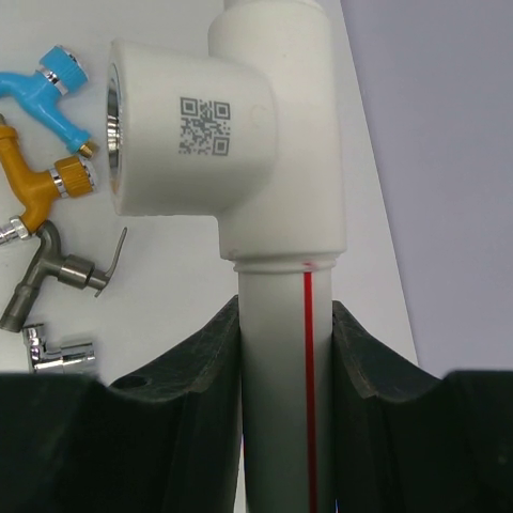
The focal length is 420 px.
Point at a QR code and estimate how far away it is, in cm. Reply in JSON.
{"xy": [205, 120], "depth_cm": 8.4}
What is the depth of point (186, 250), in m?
0.490
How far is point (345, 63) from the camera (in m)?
0.638
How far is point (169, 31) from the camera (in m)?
0.481
